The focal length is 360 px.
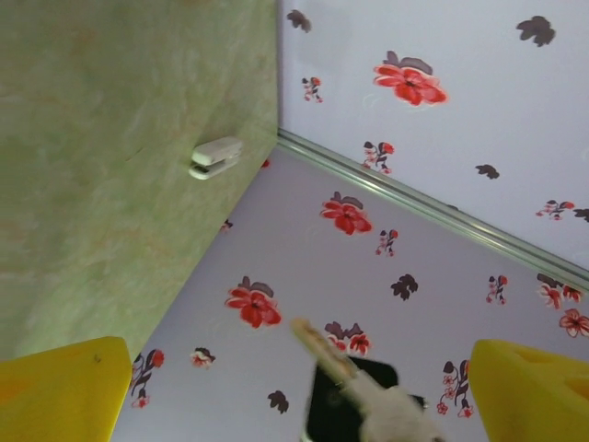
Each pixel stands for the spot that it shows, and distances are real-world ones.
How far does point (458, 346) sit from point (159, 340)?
0.588 m

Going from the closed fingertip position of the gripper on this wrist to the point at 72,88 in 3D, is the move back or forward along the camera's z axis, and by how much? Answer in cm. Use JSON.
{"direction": "forward", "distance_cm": 17.7}

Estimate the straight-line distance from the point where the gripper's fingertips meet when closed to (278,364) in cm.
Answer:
64.5

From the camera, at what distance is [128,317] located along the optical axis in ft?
1.761

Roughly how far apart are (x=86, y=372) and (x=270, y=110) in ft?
2.124

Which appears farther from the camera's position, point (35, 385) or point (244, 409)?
point (244, 409)

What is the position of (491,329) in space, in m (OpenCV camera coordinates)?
(0.401, 0.220, 0.729)

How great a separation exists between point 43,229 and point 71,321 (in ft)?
0.494

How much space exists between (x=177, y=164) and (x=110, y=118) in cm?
14.5

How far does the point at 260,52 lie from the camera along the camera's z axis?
1.761 ft

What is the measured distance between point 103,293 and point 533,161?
661mm

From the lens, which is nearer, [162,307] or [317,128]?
[162,307]

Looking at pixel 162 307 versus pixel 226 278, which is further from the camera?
pixel 226 278

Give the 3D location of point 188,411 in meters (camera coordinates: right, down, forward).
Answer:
(-0.194, 0.348, 0.655)

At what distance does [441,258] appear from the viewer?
2.549 ft

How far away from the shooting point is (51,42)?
0.795 ft

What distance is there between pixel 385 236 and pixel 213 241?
0.370m

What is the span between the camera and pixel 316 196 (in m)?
0.819

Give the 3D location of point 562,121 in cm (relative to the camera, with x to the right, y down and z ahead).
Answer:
(37.2, -13.8, 49.6)

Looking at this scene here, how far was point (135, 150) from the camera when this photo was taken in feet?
1.230

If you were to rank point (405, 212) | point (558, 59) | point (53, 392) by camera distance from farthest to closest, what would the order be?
point (405, 212) → point (558, 59) → point (53, 392)

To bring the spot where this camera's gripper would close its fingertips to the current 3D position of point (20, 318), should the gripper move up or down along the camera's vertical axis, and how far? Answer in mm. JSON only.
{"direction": "down", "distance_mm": 61}

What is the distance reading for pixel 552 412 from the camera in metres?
0.065

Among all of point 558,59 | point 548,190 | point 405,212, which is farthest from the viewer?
point 405,212

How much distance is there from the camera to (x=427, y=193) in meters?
0.787

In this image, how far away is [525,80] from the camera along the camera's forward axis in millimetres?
471

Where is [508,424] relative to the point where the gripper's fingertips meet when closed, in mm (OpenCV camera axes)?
(46, 15, -17)
